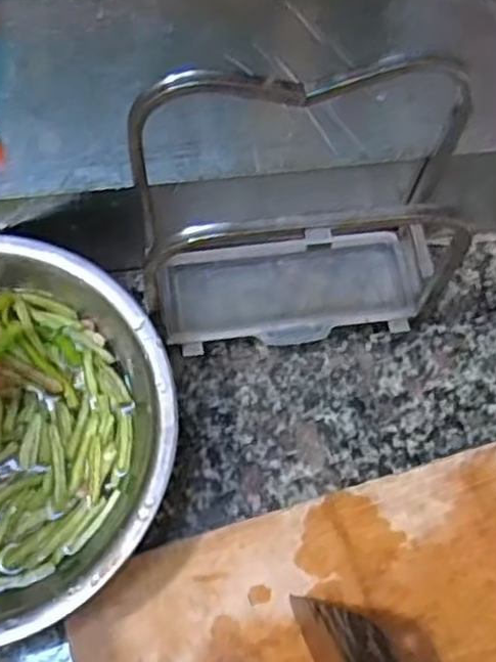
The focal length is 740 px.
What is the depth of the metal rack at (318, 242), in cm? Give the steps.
Edge pixels: (142, 227), (469, 227)
Real span ≈ 22.8 cm
Span in the image = 469 - 142 = 327 px
Distance = focal length · real span / span in the image = 740 · 22.8 / 327 = 51.6 cm
